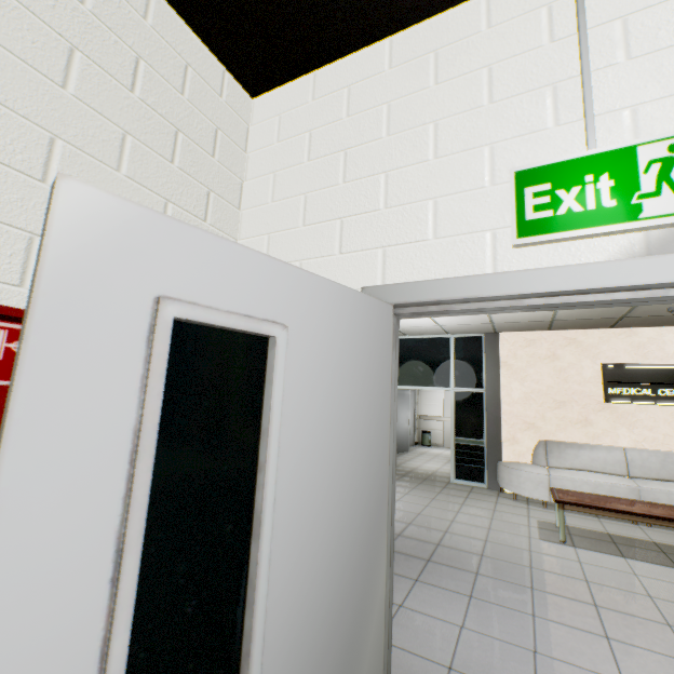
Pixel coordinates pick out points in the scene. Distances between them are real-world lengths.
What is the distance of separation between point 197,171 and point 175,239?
1.09m

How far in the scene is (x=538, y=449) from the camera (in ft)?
22.0

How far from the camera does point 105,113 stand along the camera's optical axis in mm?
1228

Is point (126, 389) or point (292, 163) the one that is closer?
point (126, 389)

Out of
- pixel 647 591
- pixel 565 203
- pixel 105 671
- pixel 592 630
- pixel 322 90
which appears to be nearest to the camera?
pixel 105 671

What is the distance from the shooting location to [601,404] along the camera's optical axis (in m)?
6.56

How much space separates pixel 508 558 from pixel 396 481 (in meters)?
3.55

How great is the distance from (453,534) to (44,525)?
202 inches

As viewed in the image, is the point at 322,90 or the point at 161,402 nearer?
the point at 161,402

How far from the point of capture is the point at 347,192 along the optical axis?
152 centimetres

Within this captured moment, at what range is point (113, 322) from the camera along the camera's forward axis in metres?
0.61

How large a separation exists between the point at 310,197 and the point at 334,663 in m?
1.68

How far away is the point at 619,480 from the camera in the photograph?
5.70m

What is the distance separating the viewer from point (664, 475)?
576cm

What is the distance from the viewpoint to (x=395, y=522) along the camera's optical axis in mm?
4963

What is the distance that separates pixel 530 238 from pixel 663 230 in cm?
33

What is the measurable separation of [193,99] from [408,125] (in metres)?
0.98

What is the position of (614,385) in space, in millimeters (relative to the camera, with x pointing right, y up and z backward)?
(5177, -897, -6472)

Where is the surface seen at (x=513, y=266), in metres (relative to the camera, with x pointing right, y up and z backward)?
(0.59, 0.24, -1.15)

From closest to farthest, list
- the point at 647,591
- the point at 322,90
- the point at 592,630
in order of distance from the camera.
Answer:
1. the point at 322,90
2. the point at 592,630
3. the point at 647,591

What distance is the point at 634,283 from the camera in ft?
3.16

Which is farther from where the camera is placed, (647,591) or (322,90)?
(647,591)

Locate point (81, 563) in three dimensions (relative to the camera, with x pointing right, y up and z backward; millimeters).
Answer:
(-406, -360, -550)
